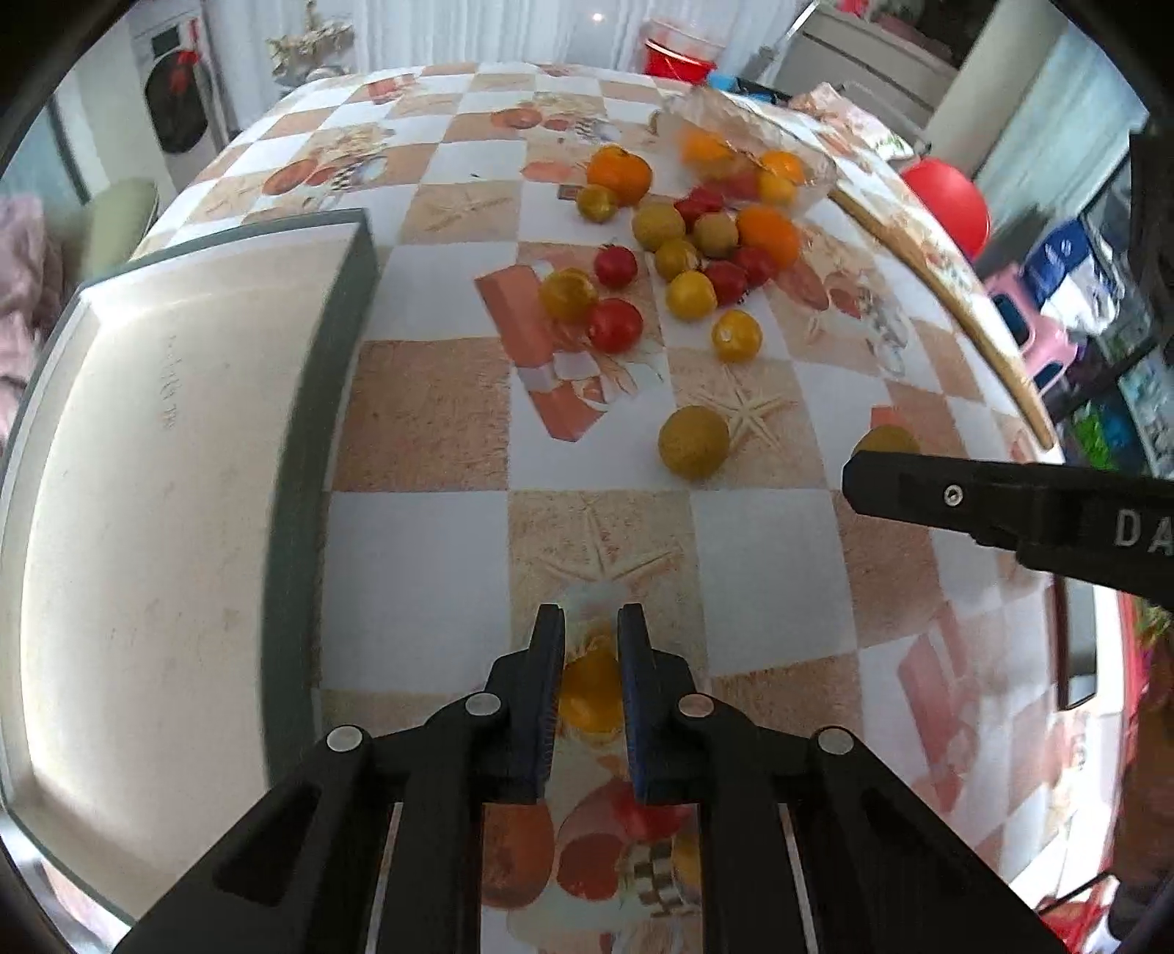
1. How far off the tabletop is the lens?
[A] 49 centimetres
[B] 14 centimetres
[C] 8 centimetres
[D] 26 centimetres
[B] 14 centimetres
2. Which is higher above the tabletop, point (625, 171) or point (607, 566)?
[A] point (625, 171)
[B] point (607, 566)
[A] point (625, 171)
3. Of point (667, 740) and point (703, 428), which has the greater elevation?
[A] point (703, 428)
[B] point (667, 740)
[B] point (667, 740)
